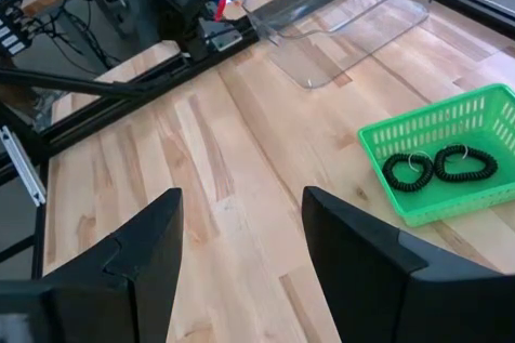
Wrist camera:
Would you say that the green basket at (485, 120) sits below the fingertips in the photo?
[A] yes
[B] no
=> B
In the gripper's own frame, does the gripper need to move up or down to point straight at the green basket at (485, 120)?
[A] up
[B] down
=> B
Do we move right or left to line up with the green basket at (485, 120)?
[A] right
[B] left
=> A
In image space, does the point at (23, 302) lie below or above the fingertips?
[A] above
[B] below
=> B
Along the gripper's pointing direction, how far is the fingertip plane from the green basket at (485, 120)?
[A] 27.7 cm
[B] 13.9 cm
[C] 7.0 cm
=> A
